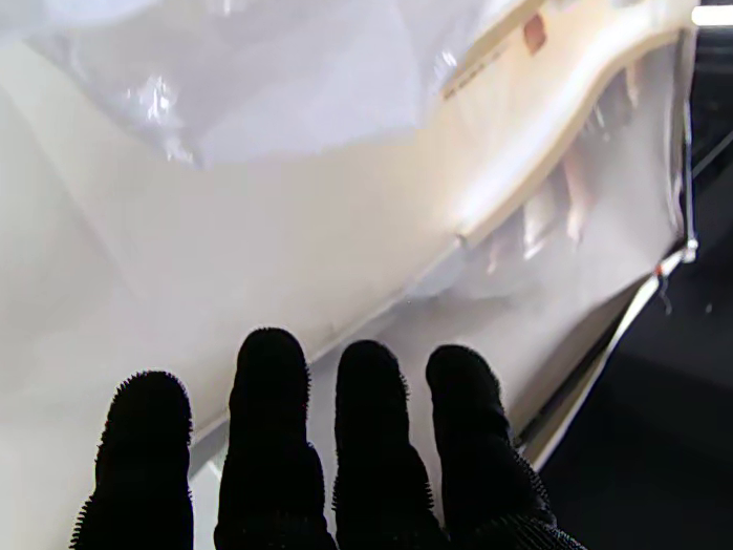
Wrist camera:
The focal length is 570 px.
Operator: How much distance separates the camera from the surface at x=33, y=189 (centimeters)? A rough figure will do. Don't use digits.
Robot: forty centimetres
Operator: Distance of the surface at x=144, y=362 relative to the surface at x=33, y=189 (centimeters)? A rough figure will do. Don't use digits.
Robot: fifteen centimetres
Operator: Of the surface at x=239, y=334 and the surface at x=595, y=273, which is a longer way from the camera?
Robot: the surface at x=595, y=273
Operator: How far is the surface at x=414, y=314 from me, looking through this camera (centimeters)? A rough figure will do. Don't use digits.
Robot: sixty-four centimetres
